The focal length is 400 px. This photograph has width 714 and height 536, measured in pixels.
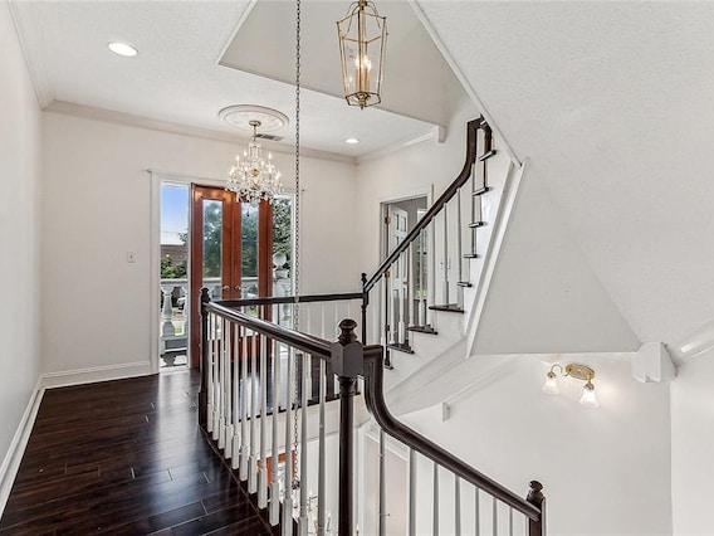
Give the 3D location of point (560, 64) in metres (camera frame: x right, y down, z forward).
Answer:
(0.79, -0.79, 1.55)

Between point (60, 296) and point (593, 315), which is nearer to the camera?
point (593, 315)

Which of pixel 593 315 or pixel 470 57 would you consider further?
pixel 593 315

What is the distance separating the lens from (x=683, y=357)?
2524mm

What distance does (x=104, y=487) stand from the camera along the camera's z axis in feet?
7.10

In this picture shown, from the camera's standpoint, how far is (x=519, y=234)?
7.27 ft

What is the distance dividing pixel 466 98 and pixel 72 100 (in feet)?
12.3

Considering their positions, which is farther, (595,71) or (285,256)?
(285,256)

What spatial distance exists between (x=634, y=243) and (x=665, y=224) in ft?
0.61

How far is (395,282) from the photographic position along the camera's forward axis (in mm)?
4993

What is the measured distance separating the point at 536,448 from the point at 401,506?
2.11m

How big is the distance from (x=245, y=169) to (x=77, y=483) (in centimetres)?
276

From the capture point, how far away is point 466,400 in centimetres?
422

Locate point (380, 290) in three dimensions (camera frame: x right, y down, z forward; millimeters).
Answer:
(211, 199, 3639)

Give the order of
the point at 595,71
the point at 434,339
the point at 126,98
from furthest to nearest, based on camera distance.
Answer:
the point at 126,98
the point at 434,339
the point at 595,71

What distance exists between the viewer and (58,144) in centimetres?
379

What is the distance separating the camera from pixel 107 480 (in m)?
2.23

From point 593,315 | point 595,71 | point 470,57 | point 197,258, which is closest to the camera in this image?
point 595,71

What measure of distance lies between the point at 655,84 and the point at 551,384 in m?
2.62

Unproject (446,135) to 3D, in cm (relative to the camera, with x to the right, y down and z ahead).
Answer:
(97, -143, 434)

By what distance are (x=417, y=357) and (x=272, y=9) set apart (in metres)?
3.06

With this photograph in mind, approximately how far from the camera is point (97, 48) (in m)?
2.80

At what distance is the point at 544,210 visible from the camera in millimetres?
2113
